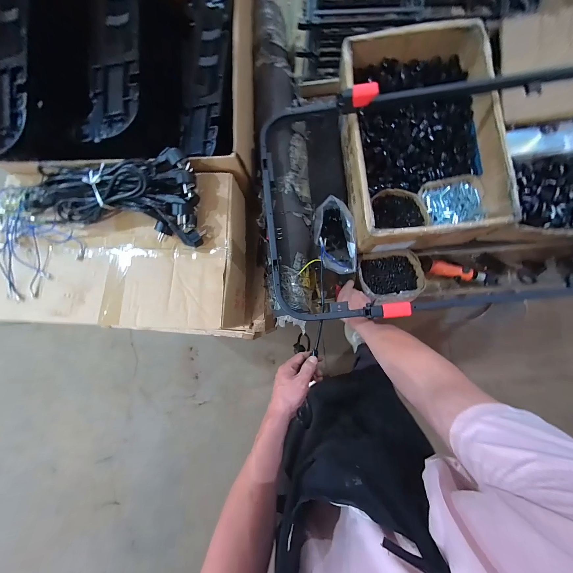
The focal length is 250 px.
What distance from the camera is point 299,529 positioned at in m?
0.32

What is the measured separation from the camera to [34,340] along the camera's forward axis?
152.4cm

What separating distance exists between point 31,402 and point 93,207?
1.79 m

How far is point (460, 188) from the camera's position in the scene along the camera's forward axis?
69.5 centimetres

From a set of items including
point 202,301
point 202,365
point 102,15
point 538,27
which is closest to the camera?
point 202,301

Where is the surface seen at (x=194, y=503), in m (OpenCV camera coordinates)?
(-0.514, 1.208, 1.395)

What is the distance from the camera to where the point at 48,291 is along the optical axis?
55.7 cm

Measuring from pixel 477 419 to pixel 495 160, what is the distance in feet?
2.19

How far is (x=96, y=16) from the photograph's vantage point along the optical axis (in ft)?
1.97

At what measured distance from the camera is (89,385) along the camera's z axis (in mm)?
1534

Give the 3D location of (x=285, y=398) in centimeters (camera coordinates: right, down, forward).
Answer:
(-0.3, 21.5, 48.0)

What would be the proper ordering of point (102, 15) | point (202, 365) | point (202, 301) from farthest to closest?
point (202, 365), point (102, 15), point (202, 301)

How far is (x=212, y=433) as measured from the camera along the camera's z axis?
4.681 ft

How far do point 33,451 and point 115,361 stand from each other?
2.465ft

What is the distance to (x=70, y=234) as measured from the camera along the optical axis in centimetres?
56.9

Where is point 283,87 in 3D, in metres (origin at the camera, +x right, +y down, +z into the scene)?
(-0.008, -0.509, 0.641)

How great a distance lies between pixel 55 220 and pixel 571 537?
86.1 centimetres

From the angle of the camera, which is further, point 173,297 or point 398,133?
point 398,133

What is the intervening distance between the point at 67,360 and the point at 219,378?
3.200 feet

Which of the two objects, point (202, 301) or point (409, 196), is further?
point (409, 196)

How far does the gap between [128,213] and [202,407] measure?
48.32 inches

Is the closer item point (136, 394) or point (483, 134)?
point (483, 134)

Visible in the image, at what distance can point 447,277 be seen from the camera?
30.25 inches
